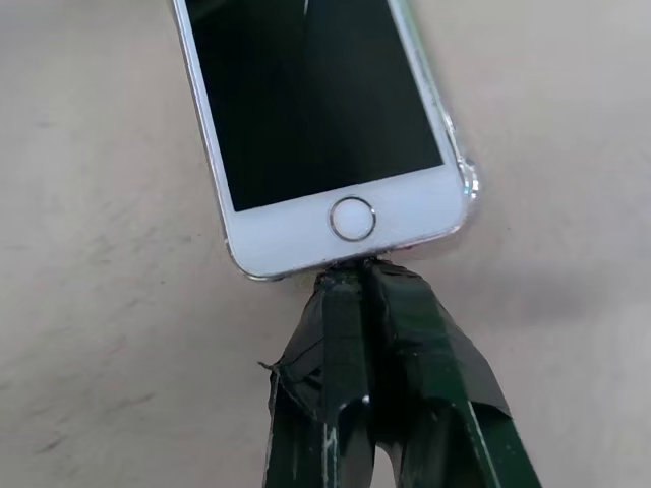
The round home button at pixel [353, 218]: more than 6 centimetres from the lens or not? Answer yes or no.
Yes
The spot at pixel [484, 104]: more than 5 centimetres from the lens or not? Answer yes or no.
Yes
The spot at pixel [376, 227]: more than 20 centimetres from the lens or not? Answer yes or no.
No
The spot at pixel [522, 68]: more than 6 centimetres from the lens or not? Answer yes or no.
Yes
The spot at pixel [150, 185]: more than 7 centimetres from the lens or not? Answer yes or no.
Yes
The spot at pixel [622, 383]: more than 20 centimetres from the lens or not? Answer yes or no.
No
